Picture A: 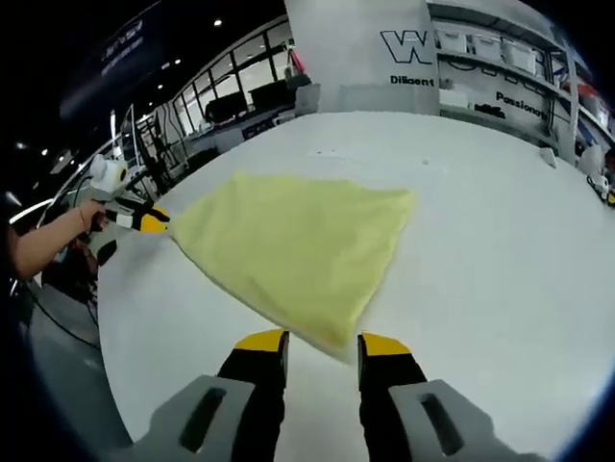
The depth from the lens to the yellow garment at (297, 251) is 206 millimetres.
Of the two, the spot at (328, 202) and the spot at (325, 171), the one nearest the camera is the spot at (328, 202).
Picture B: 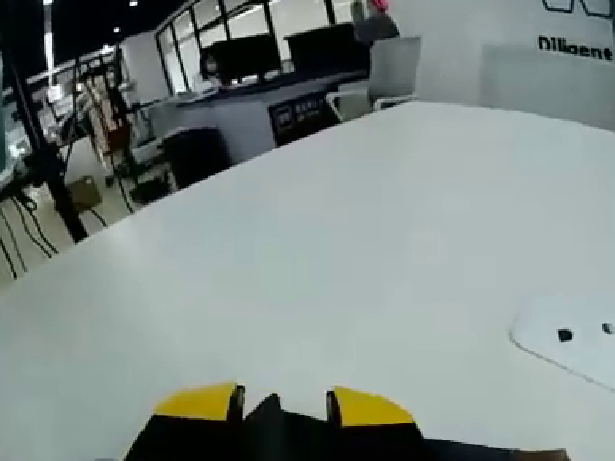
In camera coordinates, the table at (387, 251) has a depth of 254 millimetres.
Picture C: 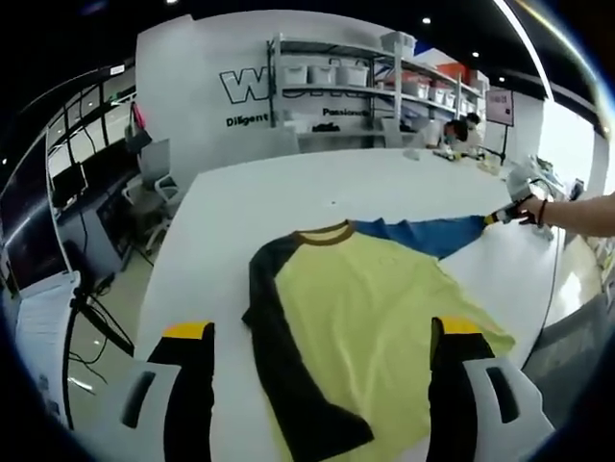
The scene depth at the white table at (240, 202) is 474 millimetres.
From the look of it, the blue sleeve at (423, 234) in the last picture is 355 millimetres from the camera.
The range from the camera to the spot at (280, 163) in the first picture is 428 millimetres.
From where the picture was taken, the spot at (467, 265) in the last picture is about 284 millimetres away.
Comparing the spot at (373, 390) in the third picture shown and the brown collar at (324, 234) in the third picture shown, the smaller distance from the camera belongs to the spot at (373, 390) in the third picture shown.
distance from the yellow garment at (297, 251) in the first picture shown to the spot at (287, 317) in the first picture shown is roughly 73 millimetres
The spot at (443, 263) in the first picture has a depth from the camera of 164 millimetres.
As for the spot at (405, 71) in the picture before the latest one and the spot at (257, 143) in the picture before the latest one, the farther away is the spot at (257, 143) in the picture before the latest one.
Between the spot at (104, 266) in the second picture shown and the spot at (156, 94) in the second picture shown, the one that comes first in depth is the spot at (104, 266) in the second picture shown.
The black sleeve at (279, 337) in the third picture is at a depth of 199 millimetres.
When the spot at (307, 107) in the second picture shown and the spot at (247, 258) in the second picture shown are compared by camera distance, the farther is the spot at (307, 107) in the second picture shown.
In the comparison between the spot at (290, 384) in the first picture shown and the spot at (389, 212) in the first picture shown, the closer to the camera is the spot at (290, 384) in the first picture shown.
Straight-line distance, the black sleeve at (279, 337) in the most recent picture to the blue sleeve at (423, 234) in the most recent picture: 316 millimetres.
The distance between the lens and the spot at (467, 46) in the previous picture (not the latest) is 1844 millimetres.
